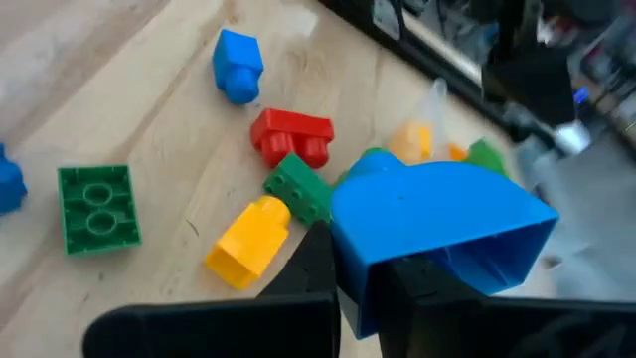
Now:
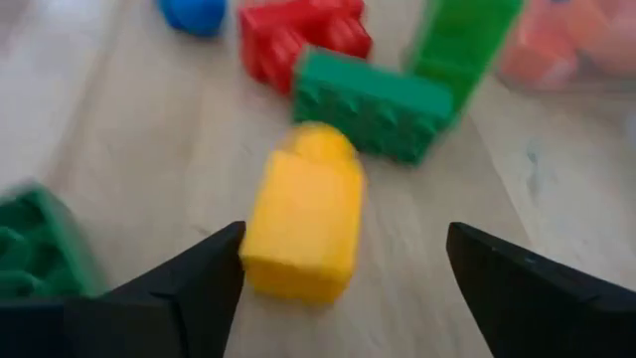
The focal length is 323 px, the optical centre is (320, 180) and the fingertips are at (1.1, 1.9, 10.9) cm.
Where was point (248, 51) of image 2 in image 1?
[258, 131]
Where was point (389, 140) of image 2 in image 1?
[309, 218]
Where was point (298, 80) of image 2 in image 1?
[278, 169]
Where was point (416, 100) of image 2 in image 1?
[331, 206]
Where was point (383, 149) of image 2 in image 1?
[305, 221]
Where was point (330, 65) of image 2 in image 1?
[298, 169]
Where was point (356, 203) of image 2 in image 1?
[278, 245]
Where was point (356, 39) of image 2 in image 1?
[319, 155]
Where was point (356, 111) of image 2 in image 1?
[299, 197]
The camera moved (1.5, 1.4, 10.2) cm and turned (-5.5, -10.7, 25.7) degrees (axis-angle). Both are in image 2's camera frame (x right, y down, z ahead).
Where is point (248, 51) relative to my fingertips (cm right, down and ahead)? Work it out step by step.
In image 1: (258, 131)
Lens distortion: small
Without the rotation = (258, 131) rotated by (5.5, 10.7, -25.7) degrees = (295, 120)
Parallax in y = 120 - 51 = 69 px
Pixels from centre = 120 - 180 = -60 px
Depth = (focal length * move down - pixels from centre * move ahead) / parallax = (323 * 1.4 - (-60) * 10.2) / 69 = (452.2 - (-612)) / 69 = 1064.2 / 69 = 15.4 cm
Right of the camera = (x - centre x) * depth / focal length = (248 - 320) * 15.4 / 323 = -3.4 cm
Down from the camera = (y - centre y) * depth / focal length = (51 - 180) * 15.4 / 323 = -6.2 cm
From the fingertips = (right, down, depth) - fingertips = (-3.4, -6.2, 15.4) - (1.1, 1.9, 10.9) = (-4.5, -8.1, 4.5) cm
Would the fingertips close on that exact spot? no
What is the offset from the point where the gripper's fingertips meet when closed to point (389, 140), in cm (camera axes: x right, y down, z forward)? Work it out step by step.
In image 1: (309, 218)
Lens distortion: small
Without the rotation = (309, 218) rotated by (5.5, 10.7, -25.7) degrees = (379, 176)
Parallax in y = 176 - 140 = 36 px
Pixels from centre = 176 - 180 = -4 px
Depth = (focal length * move down - pixels from centre * move ahead) / parallax = (323 * 1.4 - (-4) * 10.2) / 36 = (452.2 - (-40.8)) / 36 = 493 / 36 = 13.7 cm
Right of the camera = (x - centre x) * depth / focal length = (389 - 320) * 13.7 / 323 = 2.9 cm
Down from the camera = (y - centre y) * depth / focal length = (140 - 180) * 13.7 / 323 = -1.7 cm
From the fingertips = (right, down, depth) - fingertips = (2.9, -1.7, 13.7) - (1.1, 1.9, 10.9) = (1.8, -3.6, 2.8) cm
Would the fingertips close on that exact spot? no
